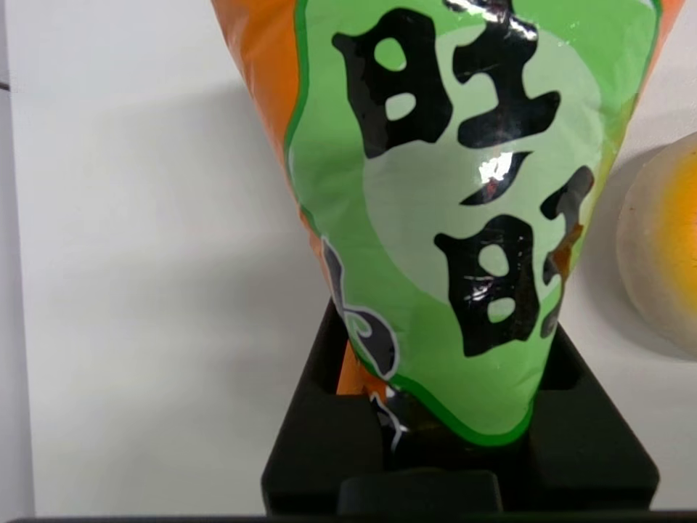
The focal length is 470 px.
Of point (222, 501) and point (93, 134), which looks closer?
point (222, 501)

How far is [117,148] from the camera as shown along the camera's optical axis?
0.791 feet

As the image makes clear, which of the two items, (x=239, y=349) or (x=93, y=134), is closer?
(x=239, y=349)

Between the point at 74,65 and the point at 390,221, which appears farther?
the point at 74,65

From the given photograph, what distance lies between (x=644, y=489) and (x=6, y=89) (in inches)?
13.45

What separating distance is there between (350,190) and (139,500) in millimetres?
239

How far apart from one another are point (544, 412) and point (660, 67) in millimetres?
124

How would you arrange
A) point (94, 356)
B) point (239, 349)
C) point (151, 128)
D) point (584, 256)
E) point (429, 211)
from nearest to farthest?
point (429, 211), point (584, 256), point (239, 349), point (151, 128), point (94, 356)

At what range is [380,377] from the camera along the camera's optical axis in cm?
7.2

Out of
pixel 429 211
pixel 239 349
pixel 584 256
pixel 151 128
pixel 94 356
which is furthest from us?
pixel 94 356

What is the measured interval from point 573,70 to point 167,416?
22.9cm

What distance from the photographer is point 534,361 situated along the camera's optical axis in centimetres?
6.8

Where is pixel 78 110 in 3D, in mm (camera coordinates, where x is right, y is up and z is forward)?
(-136, 77, 252)

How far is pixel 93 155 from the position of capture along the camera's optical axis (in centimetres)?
24.8

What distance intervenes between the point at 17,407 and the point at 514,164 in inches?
12.29

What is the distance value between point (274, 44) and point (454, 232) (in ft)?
0.117

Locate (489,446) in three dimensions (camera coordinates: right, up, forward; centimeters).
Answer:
(2.2, -2.9, 7.0)

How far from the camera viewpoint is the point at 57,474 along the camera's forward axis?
10.44 inches

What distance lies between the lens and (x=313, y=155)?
0.066m

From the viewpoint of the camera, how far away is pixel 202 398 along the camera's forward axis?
0.724ft

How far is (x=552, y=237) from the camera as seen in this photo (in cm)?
6.2

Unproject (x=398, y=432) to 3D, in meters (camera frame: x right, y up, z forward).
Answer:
(0.008, -0.027, 0.074)

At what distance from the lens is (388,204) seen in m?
0.063
